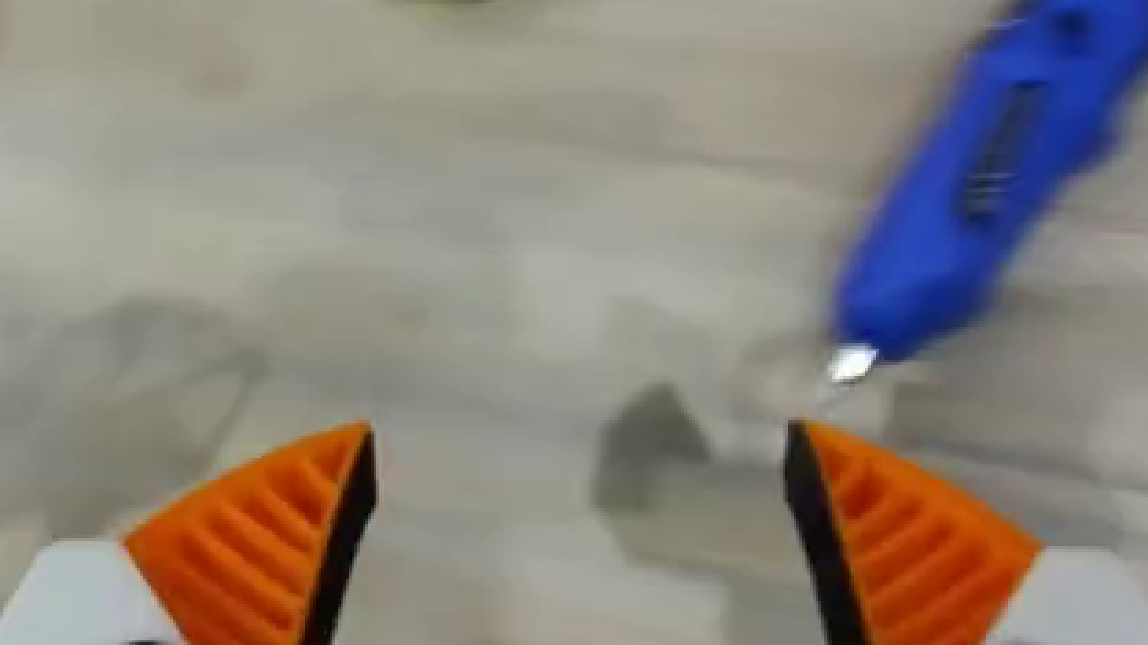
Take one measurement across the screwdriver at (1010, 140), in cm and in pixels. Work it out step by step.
Real size ~ 4.9 cm
Opposite edges: (941, 98), (1072, 178)
Apparent size = sqrt((1072 - 941)**2 + (178 - 98)**2) = 153 px
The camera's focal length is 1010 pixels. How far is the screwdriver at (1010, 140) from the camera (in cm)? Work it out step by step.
Depth = focal length * real size / apparent size = 1010 * 4.9 / 153 = 32.3 cm
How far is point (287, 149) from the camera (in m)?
0.426
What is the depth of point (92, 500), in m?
0.458
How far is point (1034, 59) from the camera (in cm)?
31.7
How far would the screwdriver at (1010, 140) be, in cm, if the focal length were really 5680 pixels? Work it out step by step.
Depth = focal length * real size / apparent size = 5680 * 4.9 / 153 = 181.9 cm
